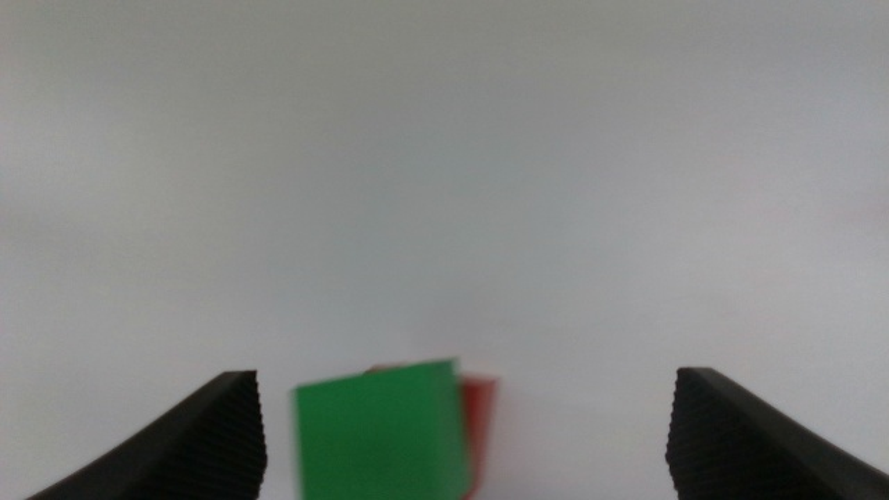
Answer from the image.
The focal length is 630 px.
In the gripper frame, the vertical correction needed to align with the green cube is 6.4 cm down.
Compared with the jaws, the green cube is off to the left.
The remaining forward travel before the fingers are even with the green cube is 7.1 cm.
